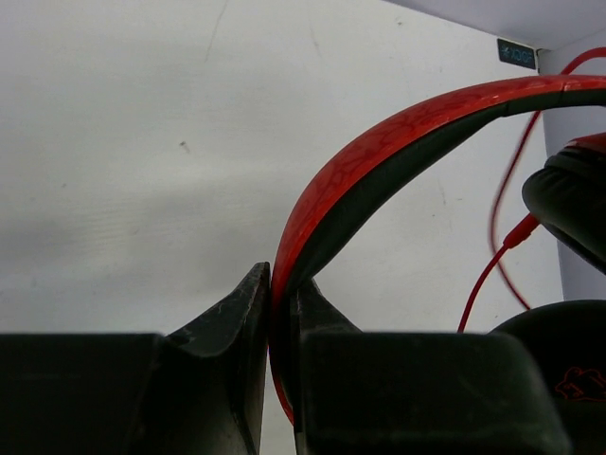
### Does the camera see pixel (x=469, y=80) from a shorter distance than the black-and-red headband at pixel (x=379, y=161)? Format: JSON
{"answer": false}

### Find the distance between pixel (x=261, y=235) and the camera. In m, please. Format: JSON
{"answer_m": 0.325}

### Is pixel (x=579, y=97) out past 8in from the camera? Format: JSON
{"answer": false}

